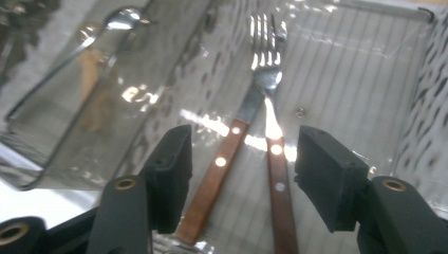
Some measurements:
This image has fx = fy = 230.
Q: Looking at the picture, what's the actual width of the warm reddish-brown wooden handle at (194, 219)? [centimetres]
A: I'd say 1.5 centimetres.
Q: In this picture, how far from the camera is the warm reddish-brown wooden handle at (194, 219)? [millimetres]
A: It's 169 millimetres away.
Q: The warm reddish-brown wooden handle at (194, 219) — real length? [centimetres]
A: It's 10.1 centimetres long.
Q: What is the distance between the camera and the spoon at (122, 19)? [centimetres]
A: Approximately 25.1 centimetres.
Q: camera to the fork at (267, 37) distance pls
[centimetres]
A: The camera is 21.7 centimetres from the fork at (267, 37).
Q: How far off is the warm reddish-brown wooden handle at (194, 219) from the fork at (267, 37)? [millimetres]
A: Just about 172 millimetres.
